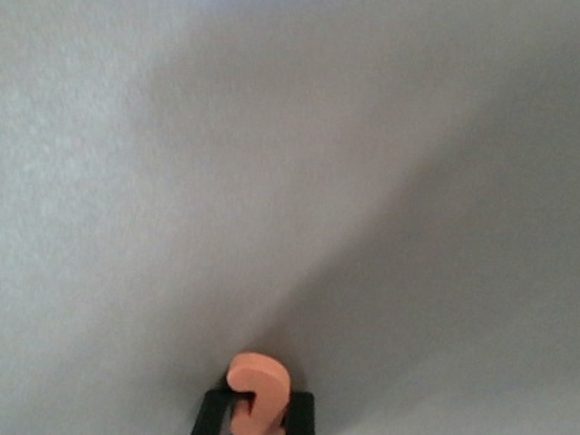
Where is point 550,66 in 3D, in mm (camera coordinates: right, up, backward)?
(67, 39, -139)

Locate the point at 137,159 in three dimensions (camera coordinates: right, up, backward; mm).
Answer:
(-39, 15, -142)

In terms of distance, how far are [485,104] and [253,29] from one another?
0.062 metres

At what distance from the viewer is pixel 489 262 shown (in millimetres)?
151

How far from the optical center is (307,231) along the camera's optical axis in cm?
14.7

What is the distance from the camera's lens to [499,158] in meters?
0.144

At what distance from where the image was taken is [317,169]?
144 mm

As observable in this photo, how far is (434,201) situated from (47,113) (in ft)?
0.335

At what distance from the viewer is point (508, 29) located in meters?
0.137

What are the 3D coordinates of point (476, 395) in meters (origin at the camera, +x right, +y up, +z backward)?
(0.055, -0.052, -0.159)

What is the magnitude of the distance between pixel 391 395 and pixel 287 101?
0.089 meters

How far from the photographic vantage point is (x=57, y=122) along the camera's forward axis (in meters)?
0.140

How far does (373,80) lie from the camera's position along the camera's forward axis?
5.48 inches

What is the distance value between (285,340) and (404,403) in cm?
4.0

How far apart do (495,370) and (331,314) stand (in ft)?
0.168

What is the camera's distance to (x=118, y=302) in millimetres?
150

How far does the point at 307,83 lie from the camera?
139 mm

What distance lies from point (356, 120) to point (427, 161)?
0.022 metres
